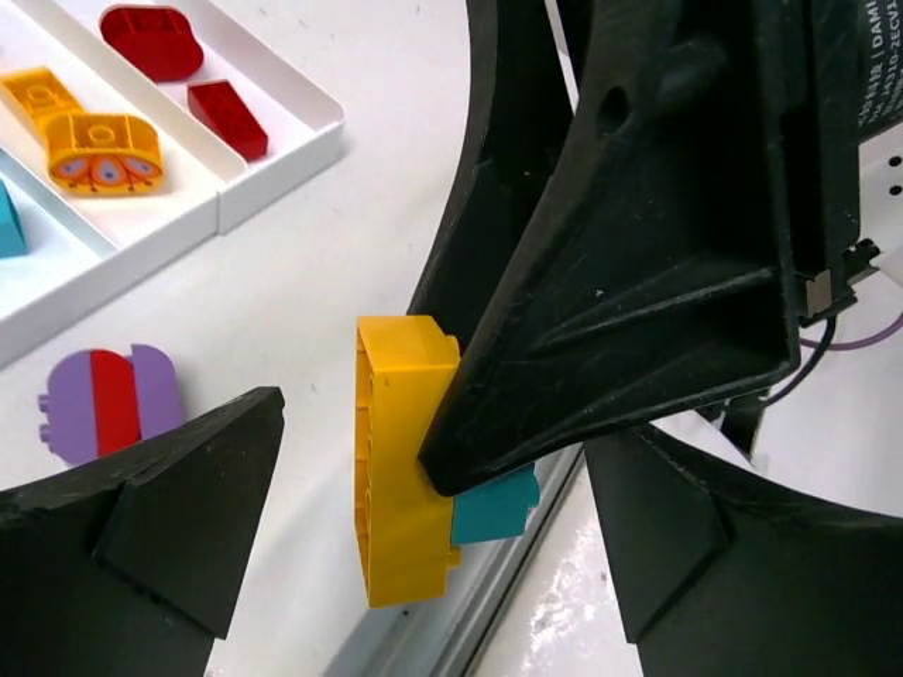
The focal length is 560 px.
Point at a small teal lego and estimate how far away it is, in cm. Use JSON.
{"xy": [490, 511], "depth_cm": 13.1}
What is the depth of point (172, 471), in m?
0.094
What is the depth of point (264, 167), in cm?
37.0
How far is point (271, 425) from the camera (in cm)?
14.5
